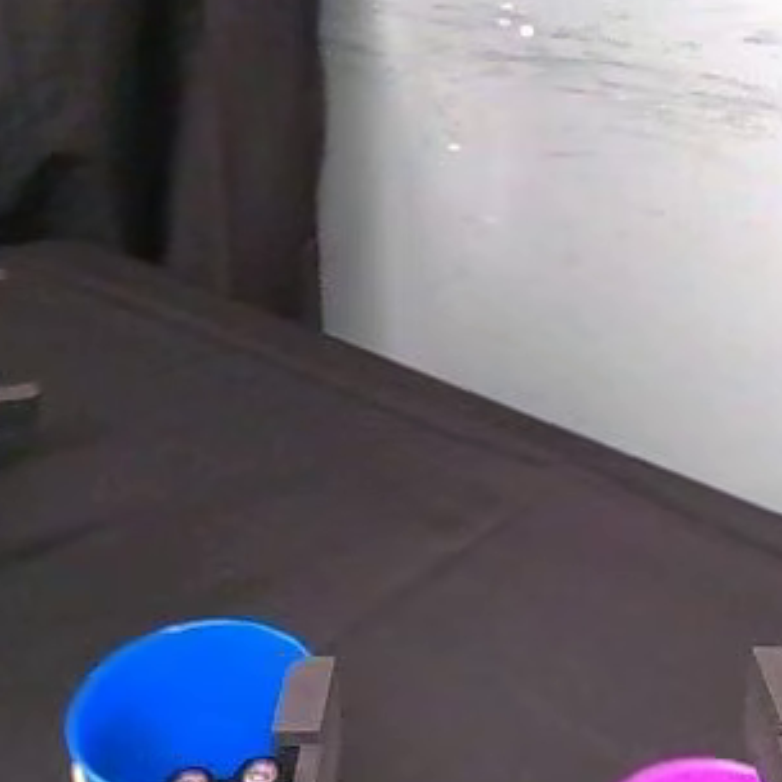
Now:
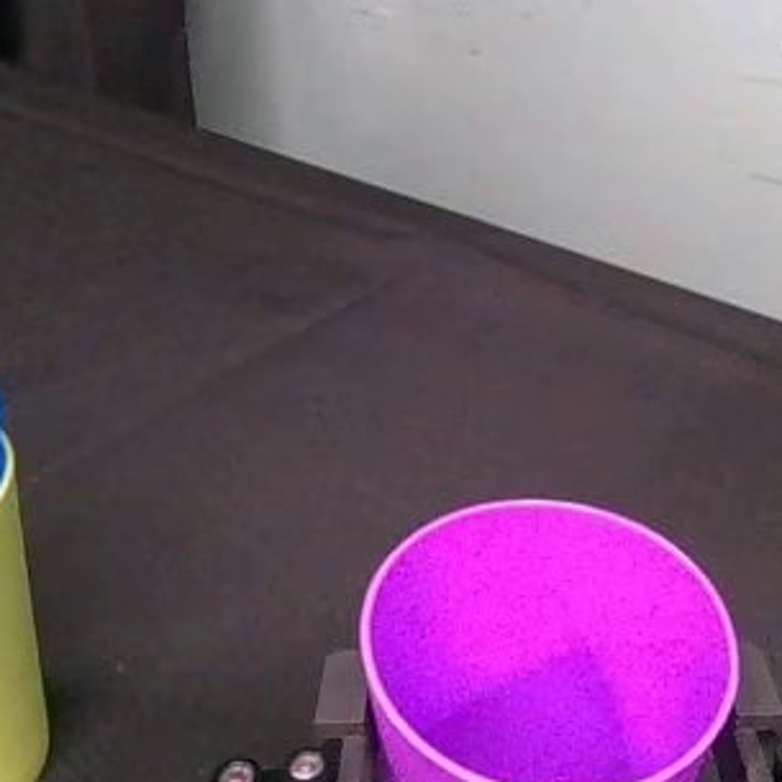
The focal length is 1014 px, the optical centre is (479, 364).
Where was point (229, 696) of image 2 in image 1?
out of view
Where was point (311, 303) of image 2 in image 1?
[465, 524]
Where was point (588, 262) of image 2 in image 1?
[697, 488]
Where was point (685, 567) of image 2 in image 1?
out of view
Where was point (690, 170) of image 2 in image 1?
[771, 376]
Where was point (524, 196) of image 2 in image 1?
[615, 388]
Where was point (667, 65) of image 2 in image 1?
[751, 284]
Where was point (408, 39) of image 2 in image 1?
[511, 246]
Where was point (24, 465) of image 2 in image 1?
hidden
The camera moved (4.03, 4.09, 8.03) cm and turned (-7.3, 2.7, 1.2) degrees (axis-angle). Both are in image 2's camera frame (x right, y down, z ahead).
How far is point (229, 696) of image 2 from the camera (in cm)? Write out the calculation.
Same point in image 1: out of view, so can't triangulate
Depth by eye ≈ 25.3 cm
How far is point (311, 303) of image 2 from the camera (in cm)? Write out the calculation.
Same point in image 1: (465, 524)
Lens distortion: small
Without the rotation = (465, 524) rotated by (7.3, -2.7, -1.2) degrees = (420, 394)
Parallax in x = 420 − 311 = 109 px
Pixels from centre = 420 − 479 = -59 px
Depth = (focal length × move right − pixels from centre × move ahead) ÷ parallax = (1014 × 4.03 − (-59) × 8.03) ÷ 109 = (4086.42 − (-473.77)) ÷ 109 = 4560.19 ÷ 109 = 41.8 cm
